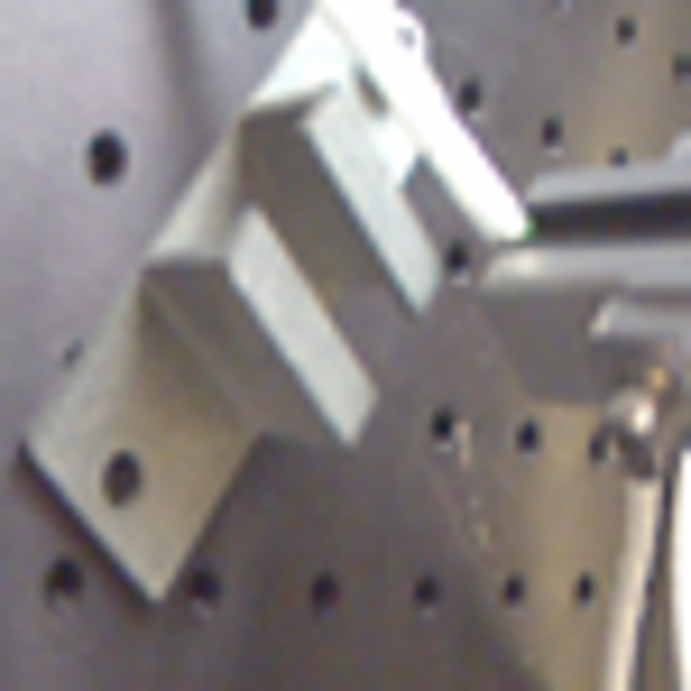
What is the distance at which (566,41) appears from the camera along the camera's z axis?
207 millimetres

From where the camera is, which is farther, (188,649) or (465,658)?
(465,658)

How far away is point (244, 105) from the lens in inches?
6.23

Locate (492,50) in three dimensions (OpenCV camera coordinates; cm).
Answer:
(3.0, -4.5, 19.3)

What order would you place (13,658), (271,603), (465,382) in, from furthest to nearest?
(465,382) → (271,603) → (13,658)

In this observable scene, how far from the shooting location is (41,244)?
0.14 meters

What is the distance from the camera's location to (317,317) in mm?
134

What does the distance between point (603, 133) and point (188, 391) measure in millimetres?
114

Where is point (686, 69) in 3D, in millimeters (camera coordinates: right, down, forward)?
(89, -54, 239)

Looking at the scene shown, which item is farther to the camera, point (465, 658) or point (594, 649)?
point (594, 649)

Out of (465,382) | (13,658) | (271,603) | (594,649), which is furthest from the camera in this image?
(594,649)

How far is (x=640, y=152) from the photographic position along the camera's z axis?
0.737 ft

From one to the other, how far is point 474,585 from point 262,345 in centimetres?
8.0

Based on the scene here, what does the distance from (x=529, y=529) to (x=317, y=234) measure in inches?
3.16

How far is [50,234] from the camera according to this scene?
0.14 meters

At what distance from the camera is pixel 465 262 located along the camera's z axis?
0.636 ft

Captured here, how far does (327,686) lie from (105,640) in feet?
0.15

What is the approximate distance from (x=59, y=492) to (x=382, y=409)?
6.2 cm

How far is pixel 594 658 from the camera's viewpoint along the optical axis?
0.721 ft

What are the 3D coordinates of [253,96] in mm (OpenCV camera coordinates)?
(-15, -31, 159)

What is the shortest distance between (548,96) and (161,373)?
101mm

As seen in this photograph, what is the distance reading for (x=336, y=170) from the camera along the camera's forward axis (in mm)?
136

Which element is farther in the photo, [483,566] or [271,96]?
[483,566]
